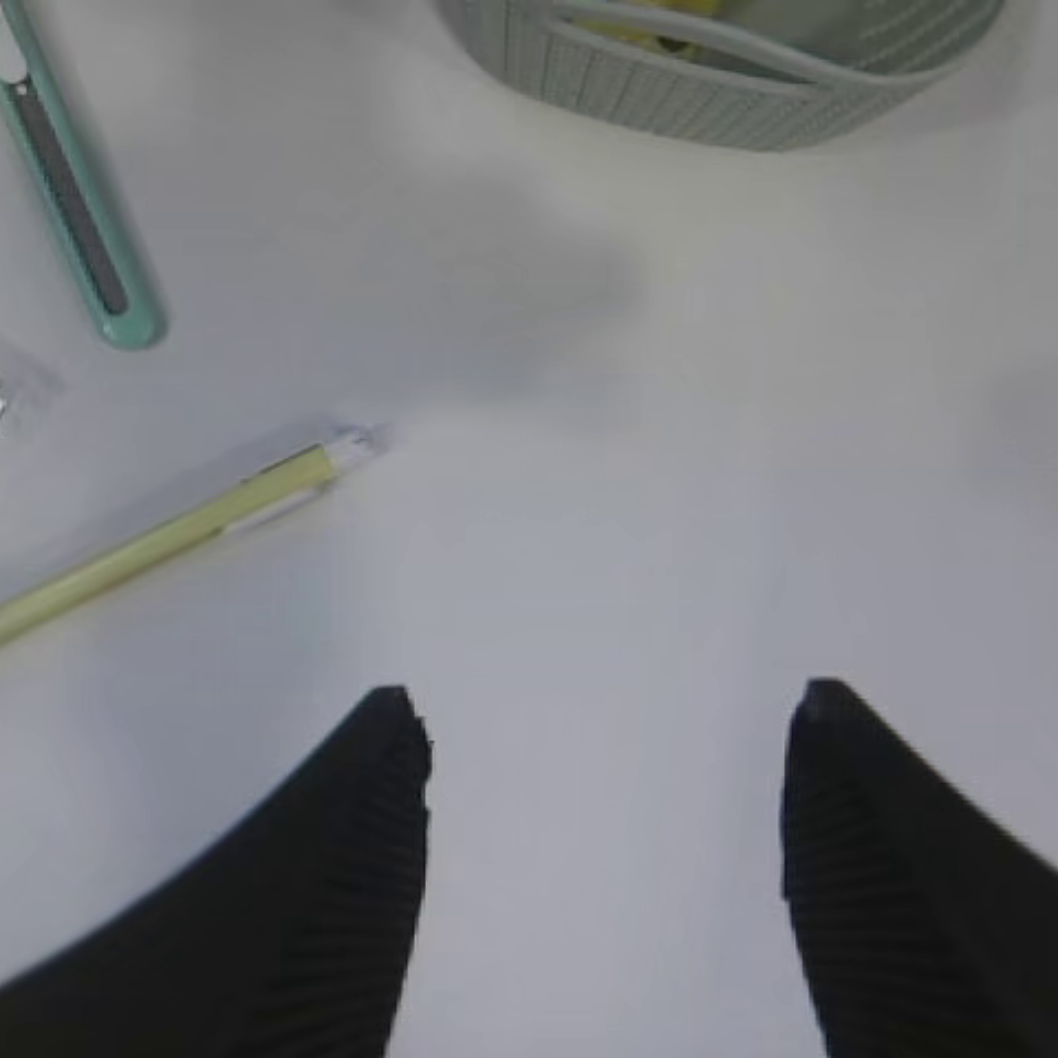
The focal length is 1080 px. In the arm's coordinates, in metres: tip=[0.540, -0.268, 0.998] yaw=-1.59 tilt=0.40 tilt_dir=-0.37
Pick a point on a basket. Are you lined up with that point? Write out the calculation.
Basket: pixel (774, 76)
Spot straight below the gripper: (489, 534)
Offset right in the picture ≈ 0.069 m
Offset up in the picture ≈ 0.119 m
Picture right, in the arm's axes = (cos(yaw), sin(yaw)) = (cos(-1.59), sin(-1.59)) = (-0.019, -1.000)
Picture up, in the arm's axes = (-sin(yaw), cos(yaw)) = (1.000, -0.019)
Move = offset right · picture right + offset up · picture up = 0.069 · (-0.019, -1.000) + 0.119 · (1.000, -0.019) = (0.118, -0.071) m
Goal = tip + move = (0.540, -0.268) + (0.118, -0.071) = (0.658, -0.339) m
Distance to move = √(0.118² + (-0.071)²) = 0.138 m
Lined up (within 0.02 m)? 0.138 ≥ 0.02, so no
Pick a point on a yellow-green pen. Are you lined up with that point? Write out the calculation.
Yellow-green pen: pixel (300, 479)
Spot straight below the gripper: (489, 534)
Offset right in the picture ≈ -0.053 m
Offset up in the picture ≈ 0.018 m
Picture right, in the arm's axes = (cos(yaw), sin(yaw)) = (cos(-1.59), sin(-1.59)) = (-0.019, -1.000)
Picture up, in the arm's axes = (-sin(yaw), cos(yaw)) = (1.000, -0.019)
Move = offset right · picture right + offset up · picture up = -0.053 · (-0.019, -1.000) + 0.018 · (1.000, -0.019) = (0.019, 0.053) m
Goal = tip + move = (0.540, -0.268) + (0.019, 0.053) = (0.559, -0.215) m
Distance to move = √(0.019² + 0.053²) = 0.056 m
Lined up (within 0.02 m)? 0.056 ≥ 0.02, so no
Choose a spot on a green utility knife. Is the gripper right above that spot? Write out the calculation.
Green utility knife: pixel (93, 241)
Spot straight below the gripper: (489, 534)
Offset right in the picture ≈ -0.108 m
Offset up in the picture ≈ 0.085 m
Picture right, in the arm's axes = (cos(yaw), sin(yaw)) = (cos(-1.59), sin(-1.59)) = (-0.019, -1.000)
Picture up, in the arm's axes = (-sin(yaw), cos(yaw)) = (1.000, -0.019)
Move = offset right · picture right + offset up · picture up = -0.108 · (-0.019, -1.000) + 0.085 · (1.000, -0.019) = (0.087, 0.106) m
Goal = tip + move = (0.540, -0.268) + (0.087, 0.106) = (0.627, -0.162) m
Distance to move = √(0.087² + 0.106²) = 0.137 m
Lined up (within 0.02 m)? 0.137 ≥ 0.02, so no
